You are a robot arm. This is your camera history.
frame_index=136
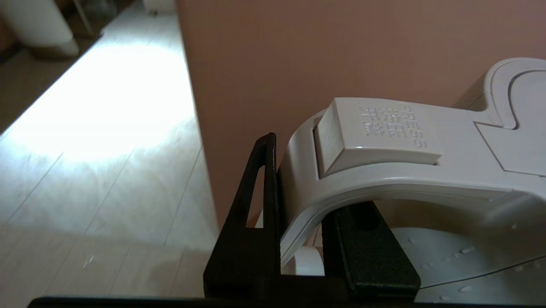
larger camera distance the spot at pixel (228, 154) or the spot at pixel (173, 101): spot at pixel (173, 101)
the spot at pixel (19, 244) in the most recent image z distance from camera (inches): 42
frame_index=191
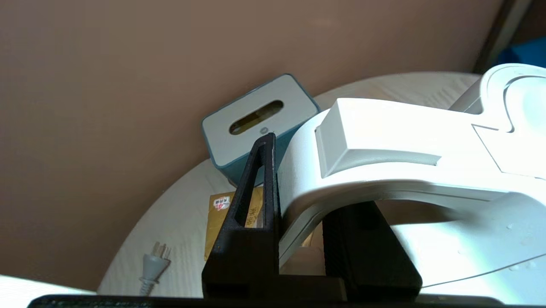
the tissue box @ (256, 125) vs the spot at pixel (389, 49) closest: tissue box @ (256, 125)
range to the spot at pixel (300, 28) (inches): 16
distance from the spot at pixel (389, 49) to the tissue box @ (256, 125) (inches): 12
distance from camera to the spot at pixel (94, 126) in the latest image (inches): 15
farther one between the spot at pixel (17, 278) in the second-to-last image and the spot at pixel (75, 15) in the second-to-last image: spot at pixel (75, 15) in the second-to-last image
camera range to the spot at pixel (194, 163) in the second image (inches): 20
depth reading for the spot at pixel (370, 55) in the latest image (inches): 21
